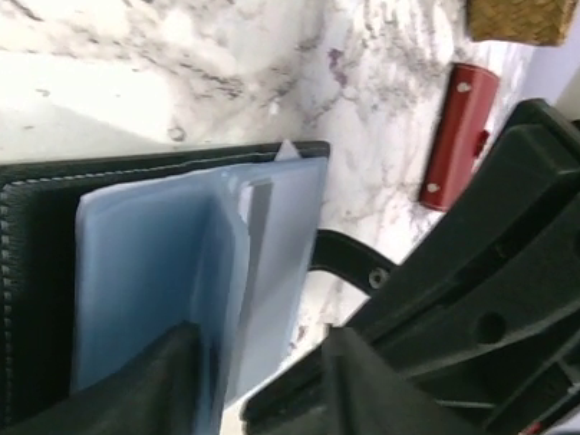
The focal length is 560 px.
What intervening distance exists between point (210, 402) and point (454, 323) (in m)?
0.070

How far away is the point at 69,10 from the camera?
0.379 feet

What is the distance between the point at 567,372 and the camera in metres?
0.162

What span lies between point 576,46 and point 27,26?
83.9 cm

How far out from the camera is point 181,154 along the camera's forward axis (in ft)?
0.522

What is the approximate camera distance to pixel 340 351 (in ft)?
0.387

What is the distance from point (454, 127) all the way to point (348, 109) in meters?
0.176

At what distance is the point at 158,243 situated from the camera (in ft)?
0.463

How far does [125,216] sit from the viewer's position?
129mm

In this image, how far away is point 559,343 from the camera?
15.6 centimetres

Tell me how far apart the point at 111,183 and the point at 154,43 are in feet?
0.116

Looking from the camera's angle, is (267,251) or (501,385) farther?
(267,251)

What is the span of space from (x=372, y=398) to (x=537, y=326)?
0.072m

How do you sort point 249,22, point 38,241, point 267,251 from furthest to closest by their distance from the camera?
point 267,251
point 249,22
point 38,241

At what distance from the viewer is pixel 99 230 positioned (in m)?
0.123

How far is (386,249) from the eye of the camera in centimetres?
38.9

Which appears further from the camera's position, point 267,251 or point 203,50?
point 267,251

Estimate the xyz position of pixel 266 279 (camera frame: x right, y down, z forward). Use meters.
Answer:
(-0.009, 0.023, 0.210)

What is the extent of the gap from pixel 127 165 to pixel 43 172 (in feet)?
0.082

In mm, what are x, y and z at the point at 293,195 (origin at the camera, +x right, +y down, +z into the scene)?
(1, -8, 209)

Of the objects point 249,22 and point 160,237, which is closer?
point 160,237

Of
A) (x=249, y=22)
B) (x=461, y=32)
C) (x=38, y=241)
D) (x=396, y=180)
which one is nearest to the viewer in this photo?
(x=38, y=241)

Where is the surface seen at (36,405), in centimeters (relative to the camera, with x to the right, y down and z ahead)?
(-6.1, 4.5, 13.0)
